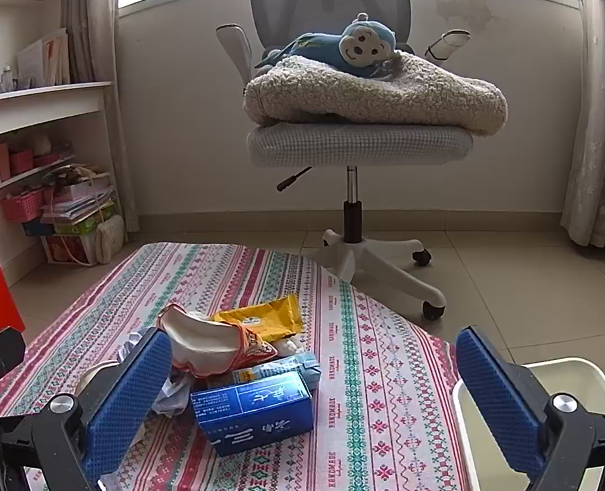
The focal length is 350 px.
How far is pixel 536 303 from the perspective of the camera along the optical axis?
88.0 cm

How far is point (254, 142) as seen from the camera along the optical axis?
2.113 ft

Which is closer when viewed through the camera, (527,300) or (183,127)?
(527,300)

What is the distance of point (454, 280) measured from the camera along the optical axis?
105.0 centimetres

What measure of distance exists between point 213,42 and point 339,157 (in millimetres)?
986

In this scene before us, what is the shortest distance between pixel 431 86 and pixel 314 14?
60.0 centimetres

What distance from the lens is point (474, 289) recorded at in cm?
99.3

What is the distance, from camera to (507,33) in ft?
3.42

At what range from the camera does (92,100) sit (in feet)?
3.90

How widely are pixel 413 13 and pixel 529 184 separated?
0.88 metres

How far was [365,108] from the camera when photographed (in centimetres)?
60.6

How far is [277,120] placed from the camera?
2.177 ft

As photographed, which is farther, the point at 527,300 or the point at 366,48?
the point at 527,300

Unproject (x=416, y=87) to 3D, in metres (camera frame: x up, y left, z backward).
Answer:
(0.305, -0.218, -0.598)

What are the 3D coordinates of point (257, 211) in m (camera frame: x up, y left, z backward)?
(0.145, 0.194, -1.487)

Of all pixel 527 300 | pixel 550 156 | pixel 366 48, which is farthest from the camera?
pixel 550 156

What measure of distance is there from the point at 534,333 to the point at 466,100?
629 mm

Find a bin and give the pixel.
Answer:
(601, 385)
